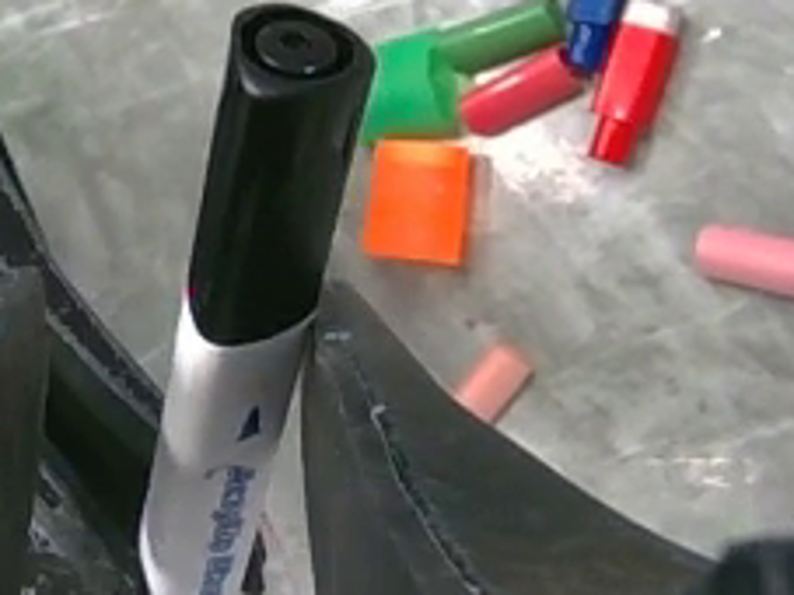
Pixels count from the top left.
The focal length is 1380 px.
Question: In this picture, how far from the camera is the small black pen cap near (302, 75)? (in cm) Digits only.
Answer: 10.8

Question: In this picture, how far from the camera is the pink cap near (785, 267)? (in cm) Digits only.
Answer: 30.4

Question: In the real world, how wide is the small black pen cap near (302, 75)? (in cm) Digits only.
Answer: 1.1

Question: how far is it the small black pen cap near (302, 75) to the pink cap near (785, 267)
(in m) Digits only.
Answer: 0.232

